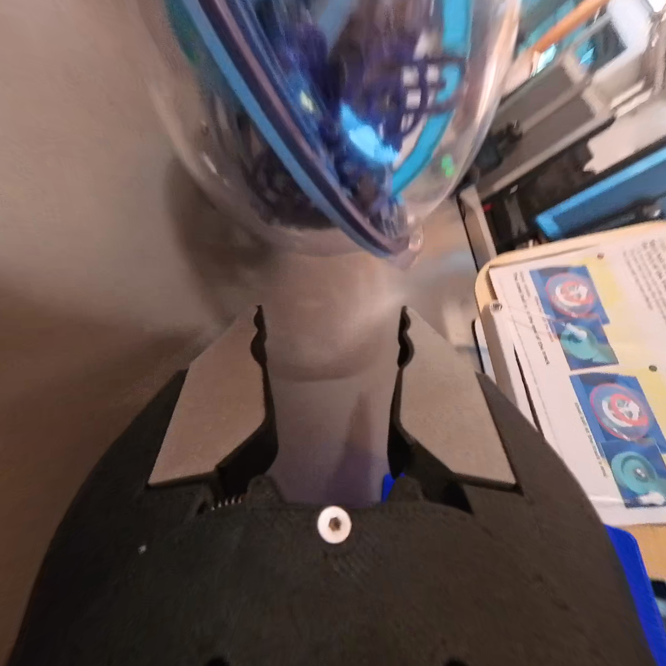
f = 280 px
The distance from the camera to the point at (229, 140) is 0.096 m.
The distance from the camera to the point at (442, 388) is 0.084 m.
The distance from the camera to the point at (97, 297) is 0.118 m.
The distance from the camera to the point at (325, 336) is 0.202 m.
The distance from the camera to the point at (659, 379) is 0.279 m.
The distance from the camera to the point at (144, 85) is 0.161 m.
